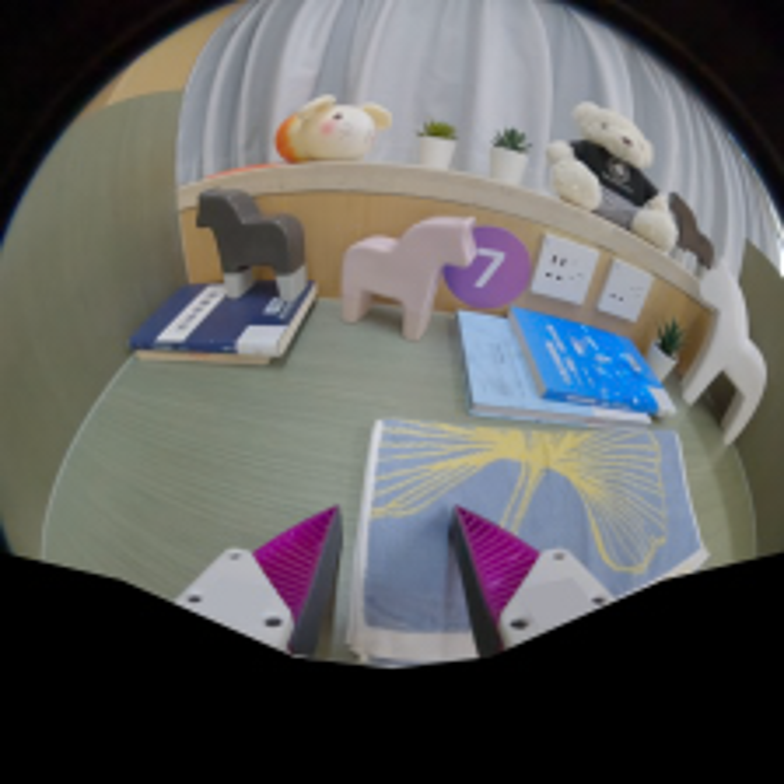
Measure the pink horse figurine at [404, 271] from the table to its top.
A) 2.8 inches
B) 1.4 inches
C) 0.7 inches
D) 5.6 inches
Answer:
D
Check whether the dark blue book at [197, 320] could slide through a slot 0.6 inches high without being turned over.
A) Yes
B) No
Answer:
B
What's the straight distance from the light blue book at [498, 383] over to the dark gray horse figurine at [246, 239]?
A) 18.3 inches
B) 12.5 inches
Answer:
B
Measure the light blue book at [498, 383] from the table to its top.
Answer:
0.7 inches
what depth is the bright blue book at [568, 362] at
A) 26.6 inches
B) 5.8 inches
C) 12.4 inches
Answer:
C
